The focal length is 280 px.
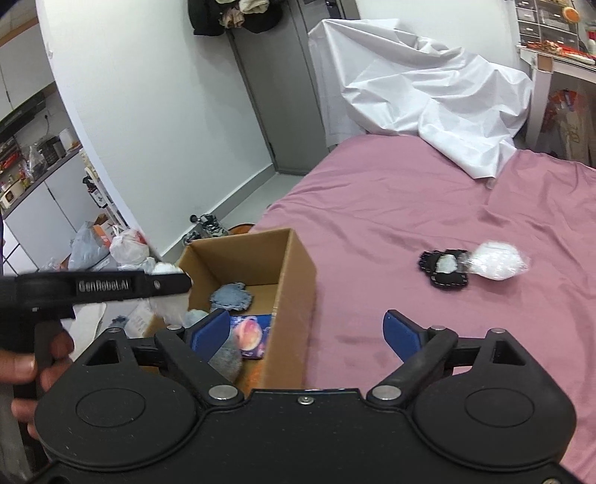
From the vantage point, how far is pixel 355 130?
2.572 ft

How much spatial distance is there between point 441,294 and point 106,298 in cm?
31.8

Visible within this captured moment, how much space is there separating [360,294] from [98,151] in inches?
48.26

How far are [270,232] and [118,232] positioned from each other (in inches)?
51.50

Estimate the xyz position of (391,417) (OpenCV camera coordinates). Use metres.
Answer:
(0.018, 0.036, 0.048)

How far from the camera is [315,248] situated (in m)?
0.42

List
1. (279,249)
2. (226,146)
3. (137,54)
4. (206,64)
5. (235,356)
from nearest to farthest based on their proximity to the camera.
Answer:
(235,356), (279,249), (137,54), (206,64), (226,146)

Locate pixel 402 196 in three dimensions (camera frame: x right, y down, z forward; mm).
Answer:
(167, -84, 450)

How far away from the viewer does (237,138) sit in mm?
1497

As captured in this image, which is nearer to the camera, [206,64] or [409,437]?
[409,437]

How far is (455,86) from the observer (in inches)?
23.42

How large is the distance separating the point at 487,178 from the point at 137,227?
4.606 feet

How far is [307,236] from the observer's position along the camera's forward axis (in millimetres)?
441

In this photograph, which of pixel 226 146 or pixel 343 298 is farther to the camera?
pixel 226 146

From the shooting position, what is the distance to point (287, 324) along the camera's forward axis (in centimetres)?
24.9

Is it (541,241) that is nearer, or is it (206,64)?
(541,241)

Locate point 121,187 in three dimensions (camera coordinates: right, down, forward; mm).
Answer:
(-839, -269, 1053)

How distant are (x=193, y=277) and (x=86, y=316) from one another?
1410 mm

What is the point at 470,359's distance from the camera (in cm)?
7.7

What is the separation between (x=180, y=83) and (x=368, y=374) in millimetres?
1448

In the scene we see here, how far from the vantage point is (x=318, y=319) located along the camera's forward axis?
325 mm

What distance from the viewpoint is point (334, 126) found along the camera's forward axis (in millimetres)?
857

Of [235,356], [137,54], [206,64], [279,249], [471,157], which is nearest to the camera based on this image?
[235,356]
